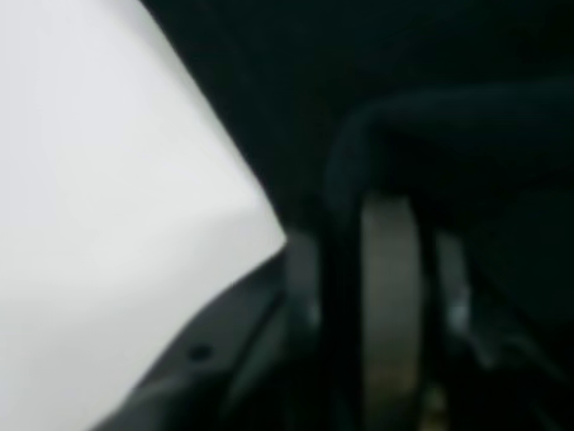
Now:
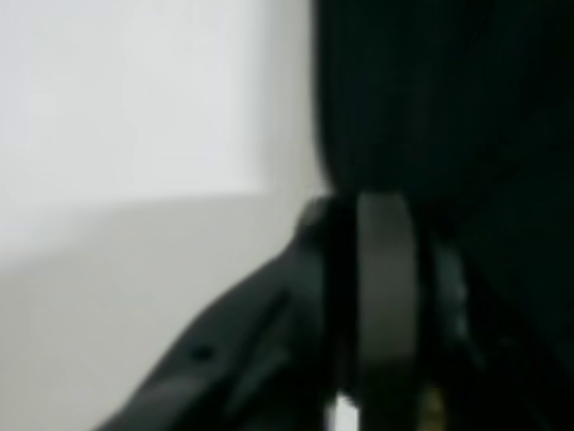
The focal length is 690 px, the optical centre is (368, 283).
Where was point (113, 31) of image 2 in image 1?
out of view
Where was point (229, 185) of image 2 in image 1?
out of view
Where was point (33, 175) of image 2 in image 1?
out of view
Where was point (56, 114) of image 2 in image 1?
out of view
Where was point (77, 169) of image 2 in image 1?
out of view
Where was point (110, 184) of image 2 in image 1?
out of view
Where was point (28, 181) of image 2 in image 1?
out of view
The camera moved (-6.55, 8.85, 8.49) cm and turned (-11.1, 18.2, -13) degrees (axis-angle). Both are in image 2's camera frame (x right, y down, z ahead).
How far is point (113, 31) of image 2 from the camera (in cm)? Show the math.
Same point in image 1: out of view, so can't triangulate
Depth: about 13.1 cm
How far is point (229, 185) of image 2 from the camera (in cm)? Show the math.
Same point in image 1: out of view, so can't triangulate
Depth: about 13.2 cm
